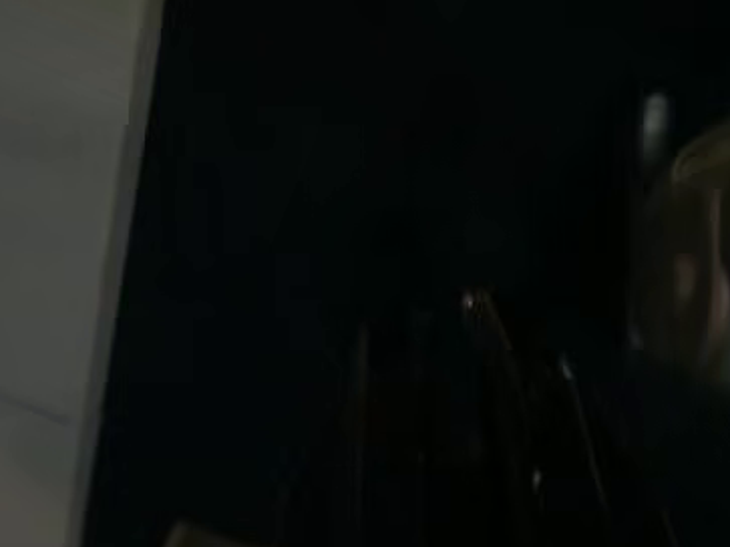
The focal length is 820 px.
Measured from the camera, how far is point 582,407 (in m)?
0.079

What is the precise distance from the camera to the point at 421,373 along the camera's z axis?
8.5 centimetres

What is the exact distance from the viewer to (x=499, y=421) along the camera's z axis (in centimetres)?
8.0

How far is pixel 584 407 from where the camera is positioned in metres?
0.079

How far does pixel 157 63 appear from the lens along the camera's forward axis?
544 millimetres

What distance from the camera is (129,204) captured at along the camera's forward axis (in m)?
0.563
